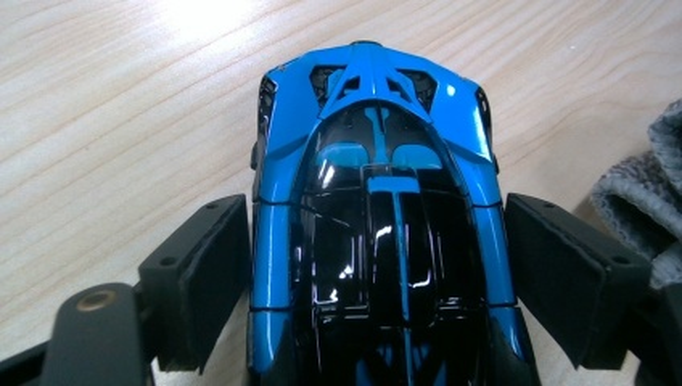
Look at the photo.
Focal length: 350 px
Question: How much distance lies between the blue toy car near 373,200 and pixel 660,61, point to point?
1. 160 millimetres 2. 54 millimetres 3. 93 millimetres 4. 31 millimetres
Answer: 1.

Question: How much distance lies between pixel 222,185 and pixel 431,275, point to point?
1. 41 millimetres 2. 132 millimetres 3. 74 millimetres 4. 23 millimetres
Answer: 3.

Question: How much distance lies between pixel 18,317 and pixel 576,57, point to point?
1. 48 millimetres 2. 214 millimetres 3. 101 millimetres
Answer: 2.

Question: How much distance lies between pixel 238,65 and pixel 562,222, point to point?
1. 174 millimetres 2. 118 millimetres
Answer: 2.

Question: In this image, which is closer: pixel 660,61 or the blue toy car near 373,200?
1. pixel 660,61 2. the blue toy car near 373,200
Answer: 2.

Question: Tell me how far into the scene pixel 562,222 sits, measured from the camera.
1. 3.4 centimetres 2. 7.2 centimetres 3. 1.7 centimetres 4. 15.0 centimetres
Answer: 2.

